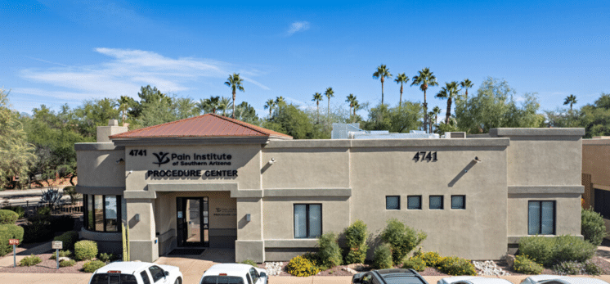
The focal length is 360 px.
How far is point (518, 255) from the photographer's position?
1565cm

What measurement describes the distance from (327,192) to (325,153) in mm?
1734

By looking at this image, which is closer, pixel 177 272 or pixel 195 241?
pixel 177 272

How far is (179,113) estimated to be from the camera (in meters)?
49.8

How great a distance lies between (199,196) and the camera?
17.6m

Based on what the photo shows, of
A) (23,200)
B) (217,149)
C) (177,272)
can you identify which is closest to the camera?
(177,272)

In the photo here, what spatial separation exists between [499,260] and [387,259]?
536 centimetres

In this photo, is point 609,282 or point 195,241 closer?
point 609,282

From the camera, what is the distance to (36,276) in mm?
14469

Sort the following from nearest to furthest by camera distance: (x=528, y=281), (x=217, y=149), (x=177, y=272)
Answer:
(x=528, y=281)
(x=177, y=272)
(x=217, y=149)

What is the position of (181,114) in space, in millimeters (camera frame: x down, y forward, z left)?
(-3677, 48406, 16883)

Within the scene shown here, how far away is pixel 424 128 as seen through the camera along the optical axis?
56031 millimetres

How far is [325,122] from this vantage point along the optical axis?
5991cm

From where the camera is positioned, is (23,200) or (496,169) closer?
(496,169)

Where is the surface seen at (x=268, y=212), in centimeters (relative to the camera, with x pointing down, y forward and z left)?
(315, 1589, 163)

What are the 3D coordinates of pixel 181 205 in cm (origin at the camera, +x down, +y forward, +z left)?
(319, 1802, 624)

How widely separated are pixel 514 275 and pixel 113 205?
1797 centimetres

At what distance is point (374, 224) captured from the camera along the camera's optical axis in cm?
1588

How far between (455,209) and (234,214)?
10.4 meters

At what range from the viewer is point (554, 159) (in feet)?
52.7

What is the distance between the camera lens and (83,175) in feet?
56.6

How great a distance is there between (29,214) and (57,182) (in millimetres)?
36031

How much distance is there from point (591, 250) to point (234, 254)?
50.8 feet
